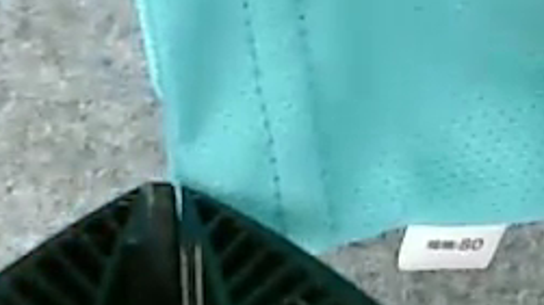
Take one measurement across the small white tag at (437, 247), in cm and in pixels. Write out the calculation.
Physical size ~ 1.6 cm
Endpoints: (399, 247), (497, 247)
Apparent size = 497 - 399 = 98 px
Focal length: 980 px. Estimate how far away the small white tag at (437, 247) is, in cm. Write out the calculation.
Depth = focal length * physical size / apparent size = 980 * 1.6 / 98 = 16.0 cm
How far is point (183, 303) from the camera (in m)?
0.120
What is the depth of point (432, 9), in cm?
13.4
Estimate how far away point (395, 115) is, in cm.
14.0
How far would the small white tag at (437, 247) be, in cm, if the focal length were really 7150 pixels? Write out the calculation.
Depth = focal length * physical size / apparent size = 7150 * 1.6 / 98 = 116.7 cm
